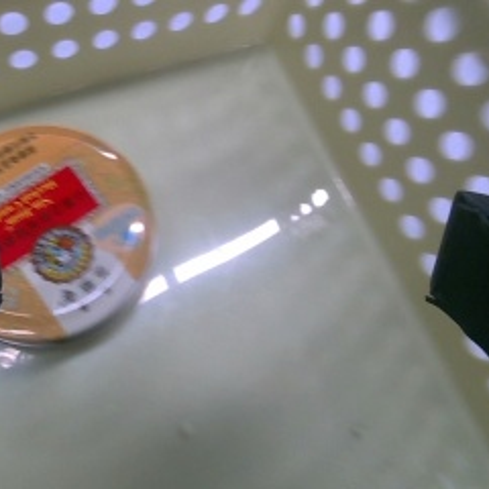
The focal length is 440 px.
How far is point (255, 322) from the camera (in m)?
0.158
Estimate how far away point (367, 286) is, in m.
0.168
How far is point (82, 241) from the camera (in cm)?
13.4
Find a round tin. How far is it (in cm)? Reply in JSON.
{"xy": [72, 227], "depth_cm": 13.5}
